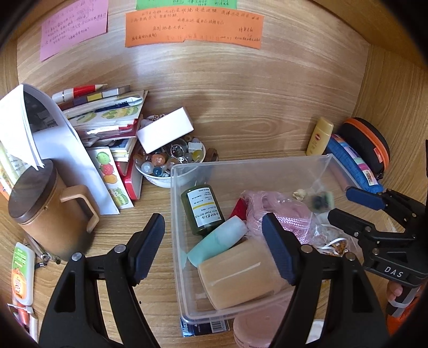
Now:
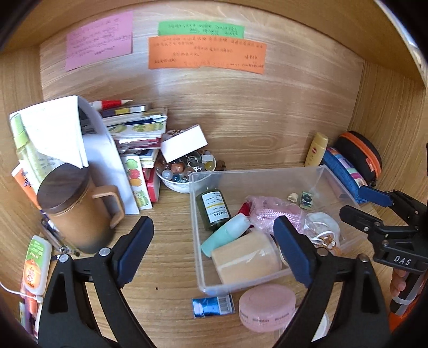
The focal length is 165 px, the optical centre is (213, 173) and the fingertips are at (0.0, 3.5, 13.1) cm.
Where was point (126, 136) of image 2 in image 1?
[94, 126]
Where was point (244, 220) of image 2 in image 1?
[239, 226]
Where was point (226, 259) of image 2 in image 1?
[217, 275]
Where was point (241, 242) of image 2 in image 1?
[235, 253]
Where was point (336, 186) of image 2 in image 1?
[343, 178]
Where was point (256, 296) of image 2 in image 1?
[253, 318]
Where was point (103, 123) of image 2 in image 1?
[63, 113]
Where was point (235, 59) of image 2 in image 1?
[227, 31]
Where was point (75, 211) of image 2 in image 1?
[42, 218]
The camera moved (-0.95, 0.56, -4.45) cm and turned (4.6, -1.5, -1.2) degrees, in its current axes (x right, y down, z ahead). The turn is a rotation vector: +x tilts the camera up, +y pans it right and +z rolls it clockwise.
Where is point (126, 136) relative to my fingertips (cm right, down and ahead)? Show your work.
Same point in image 1: (94, 126)
Lens distortion: too large to triangulate
Estimated depth ≈ 18.1 cm
Right of the camera ≈ -10.9 cm
Down from the camera ≈ -4.5 cm
Offset = (right, down, depth) - fingertips = (-10.9, -4.5, 18.1) - (0.0, 3.5, 13.1) = (-10.9, -8.0, 5.0) cm
Would closing now pinch that exact spot? no
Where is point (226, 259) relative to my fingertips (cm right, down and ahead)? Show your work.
Same point in image 1: (217, 275)
Lens distortion: too large to triangulate
Estimated depth ≈ 15.2 cm
Right of the camera ≈ 1.3 cm
Down from the camera ≈ 8.8 cm
Offset = (right, down, depth) - fingertips = (1.3, 8.8, 15.2) - (0.0, 3.5, 13.1) = (1.3, 5.3, 2.1) cm
Would closing now pinch that exact spot? no
